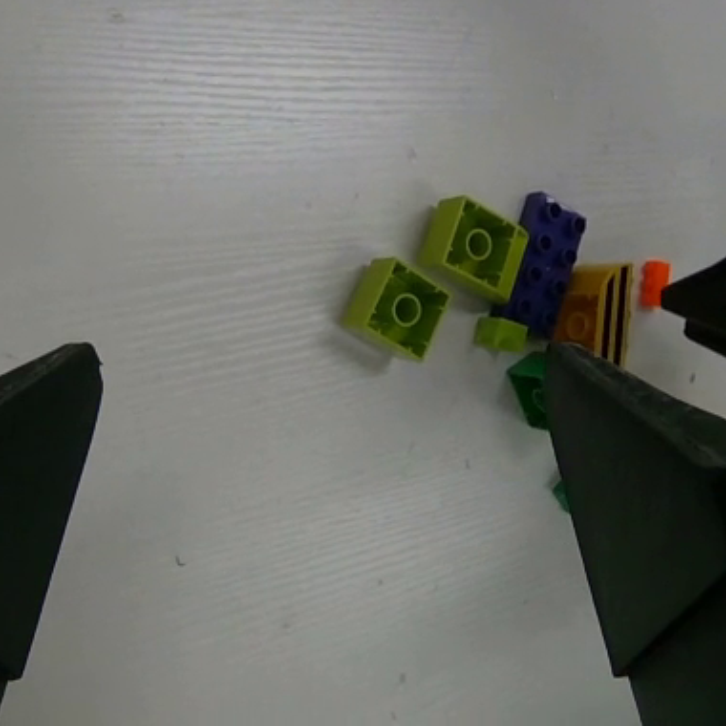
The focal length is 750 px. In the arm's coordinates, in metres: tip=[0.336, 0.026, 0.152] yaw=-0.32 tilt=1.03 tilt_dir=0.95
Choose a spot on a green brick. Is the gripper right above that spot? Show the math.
Green brick: at (398, 306)
Where the gripper would land: (162, 346)
Gap right in the picture ≈ 0.094 m
Gap up in the picture ≈ 0.014 m
Picture right, in the arm's axes = (cos(yaw), sin(yaw)) = (cos(-0.32), sin(-0.32)) = (0.949, -0.315)
Picture up, in the arm's axes = (-sin(yaw), cos(yaw)) = (0.315, 0.949)
Move = gap right · picture right + gap up · picture up = 0.094 · (0.949, -0.315) + 0.014 · (0.315, 0.949) = (0.094, -0.016) m
Goal = tip + move = (0.336, 0.026) + (0.094, -0.016) = (0.430, 0.010) m
Length of the move = √(0.094² + (-0.016)²) = 0.095 m
Lined up (within 0.02 m)? 0.095 ≥ 0.02, so no
